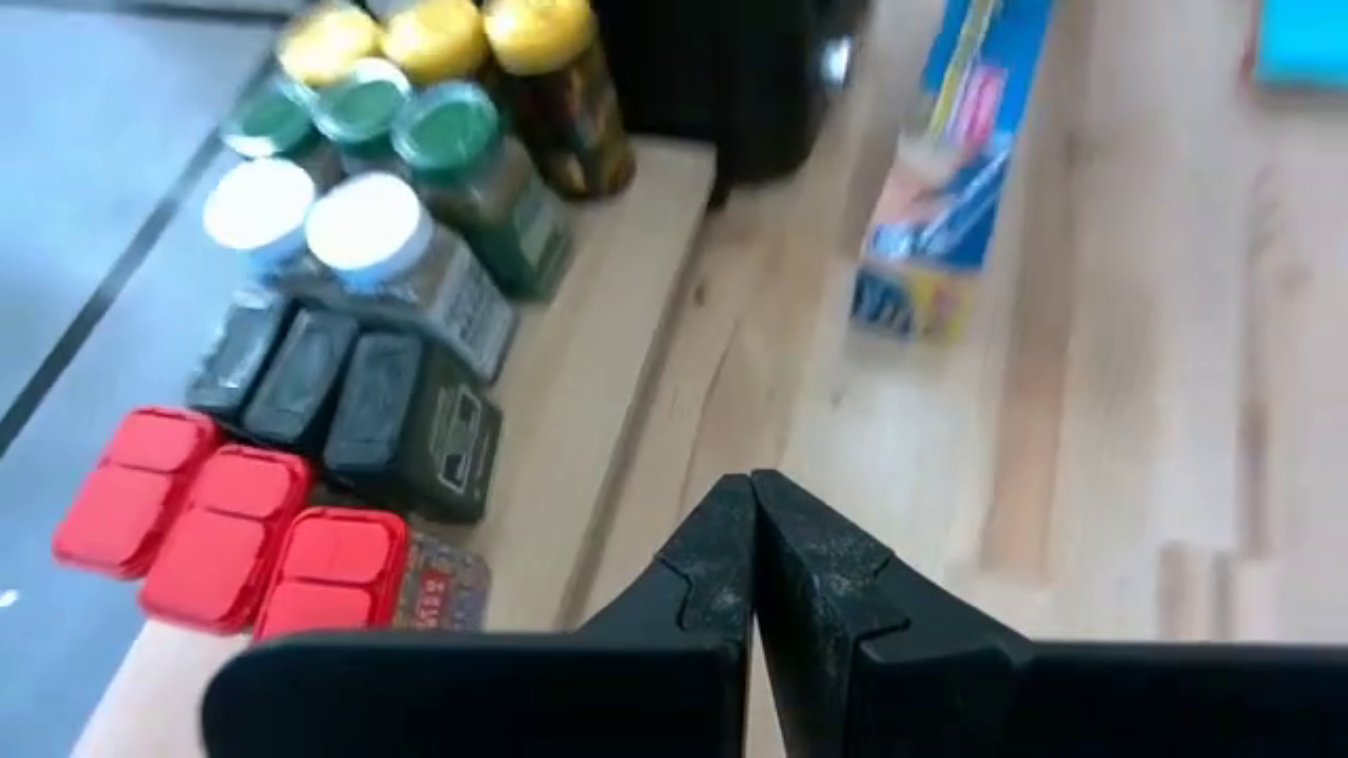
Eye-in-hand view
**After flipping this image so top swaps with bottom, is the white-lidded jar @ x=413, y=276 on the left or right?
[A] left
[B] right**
A

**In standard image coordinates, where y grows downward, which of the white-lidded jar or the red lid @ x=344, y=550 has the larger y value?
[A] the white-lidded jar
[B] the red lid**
B

